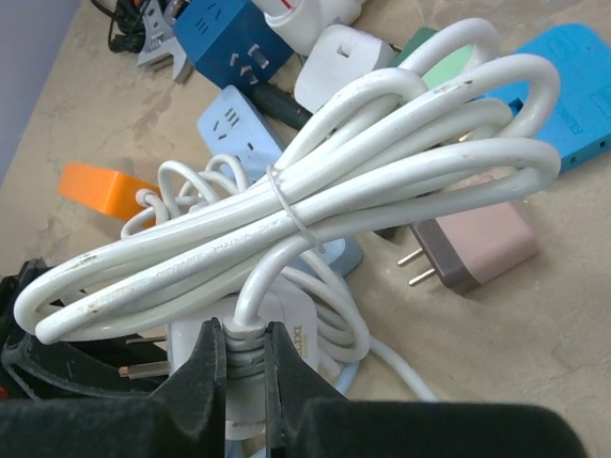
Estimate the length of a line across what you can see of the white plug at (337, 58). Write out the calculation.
Real size ~ 5.8 cm
Opposite edges: (294, 87), (372, 36)
Size in pixels = sqrt((372 - 294)**2 + (87 - 36)**2) = 93 px
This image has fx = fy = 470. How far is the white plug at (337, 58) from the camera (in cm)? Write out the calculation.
Distance from the camera = focal length * real size / size in pixels = 470 * 5.8 / 93 = 29.3 cm
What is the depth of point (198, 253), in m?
0.120
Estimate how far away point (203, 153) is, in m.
0.389
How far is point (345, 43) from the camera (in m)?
0.290
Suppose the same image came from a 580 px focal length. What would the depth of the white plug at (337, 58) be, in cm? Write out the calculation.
Distance from the camera = focal length * real size / size in pixels = 580 * 5.8 / 93 = 36.2 cm
